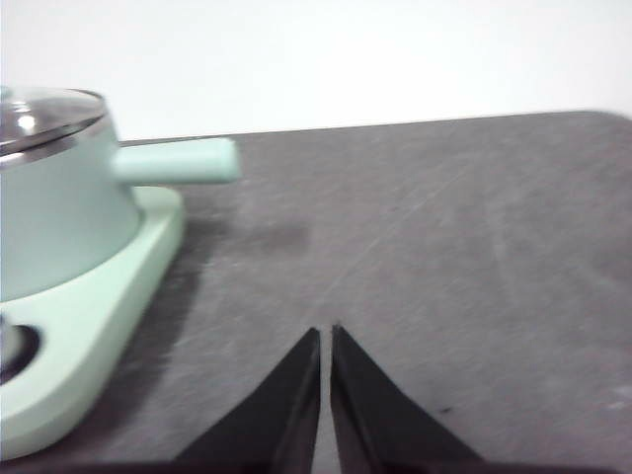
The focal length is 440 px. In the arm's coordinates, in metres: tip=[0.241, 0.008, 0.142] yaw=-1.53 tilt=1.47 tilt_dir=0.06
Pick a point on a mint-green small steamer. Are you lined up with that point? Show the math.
Mint-green small steamer: pixel (54, 202)
Going straight down, the gripper lands: below the image
Offset right in the image ≈ -0.163 m
Offset up in the image ≈ 0.151 m
Image right, in the arm's axes = (cos(yaw), sin(yaw)) = (cos(-1.53), sin(-1.53)) = (0.041, -0.999)
Image up, in the arm's axes = (-sin(yaw), cos(yaw)) = (0.999, 0.041)
Move = offset right * image right + offset up * image up = -0.163 * (0.041, -0.999) + 0.151 * (0.999, 0.041) = (0.144, 0.169) m
Goal = tip + move = (0.241, 0.008) + (0.144, 0.169) = (0.385, 0.177) m
Distance to move = sqrt(0.144^2 + 0.169^2) = 0.222 m
Lined up (within 0.02 m)? 0.222 >= 0.02, so no
